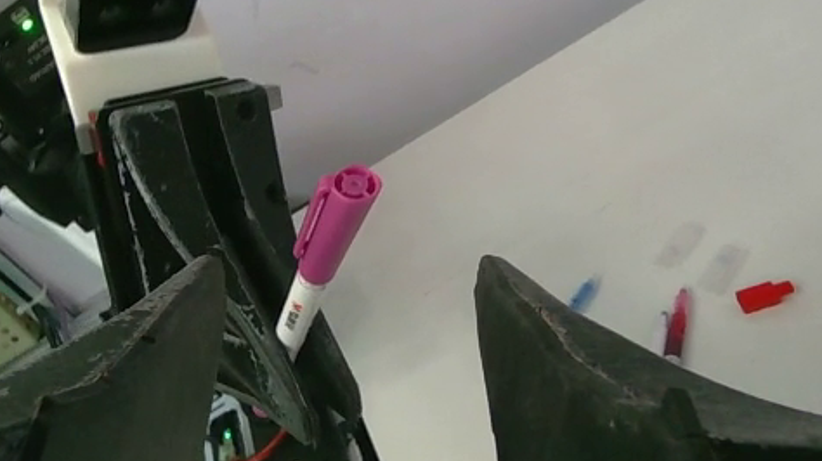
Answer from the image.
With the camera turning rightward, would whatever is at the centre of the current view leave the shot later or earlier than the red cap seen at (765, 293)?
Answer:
earlier
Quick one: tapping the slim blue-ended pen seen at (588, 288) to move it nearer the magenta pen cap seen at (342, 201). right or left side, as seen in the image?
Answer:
right
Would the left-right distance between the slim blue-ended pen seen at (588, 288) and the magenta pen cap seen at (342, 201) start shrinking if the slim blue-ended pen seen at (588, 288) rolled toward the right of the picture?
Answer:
no
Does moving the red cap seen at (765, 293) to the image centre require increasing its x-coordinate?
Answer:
no
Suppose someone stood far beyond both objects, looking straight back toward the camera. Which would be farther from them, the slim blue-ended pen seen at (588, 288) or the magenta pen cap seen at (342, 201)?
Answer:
the magenta pen cap
